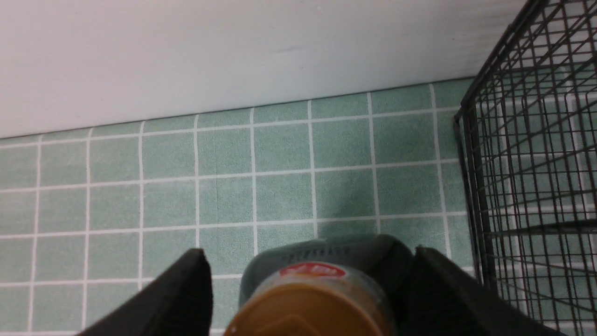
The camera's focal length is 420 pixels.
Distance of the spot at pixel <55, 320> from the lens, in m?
0.354 m
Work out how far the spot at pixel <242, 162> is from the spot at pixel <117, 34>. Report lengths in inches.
5.8 in
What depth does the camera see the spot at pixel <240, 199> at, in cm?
34.7 cm
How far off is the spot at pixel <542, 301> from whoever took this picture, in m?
0.297 m
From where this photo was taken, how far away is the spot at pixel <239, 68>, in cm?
28.6 cm
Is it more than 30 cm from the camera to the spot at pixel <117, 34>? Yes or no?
No
